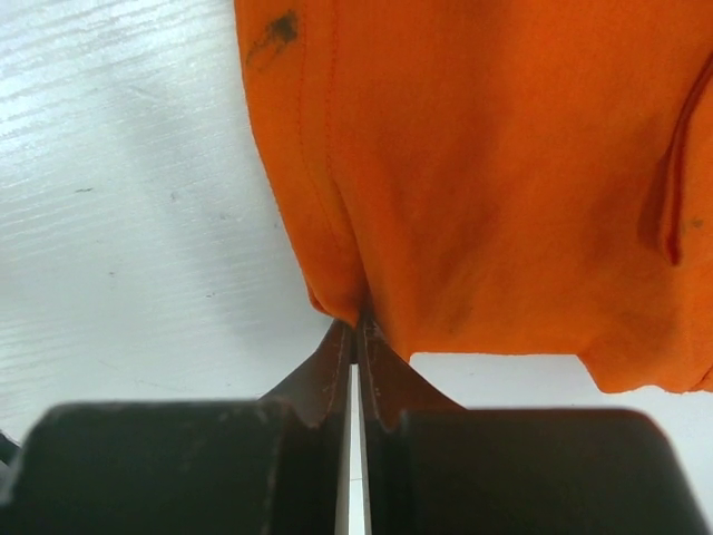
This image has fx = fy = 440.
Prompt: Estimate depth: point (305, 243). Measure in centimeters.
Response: 12.8

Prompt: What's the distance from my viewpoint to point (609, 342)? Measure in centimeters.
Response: 15.7

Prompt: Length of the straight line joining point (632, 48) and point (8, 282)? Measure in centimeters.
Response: 18.8

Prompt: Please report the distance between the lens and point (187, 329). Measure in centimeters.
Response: 14.8

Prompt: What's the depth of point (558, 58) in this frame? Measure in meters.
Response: 0.107

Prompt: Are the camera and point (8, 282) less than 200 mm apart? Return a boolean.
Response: True

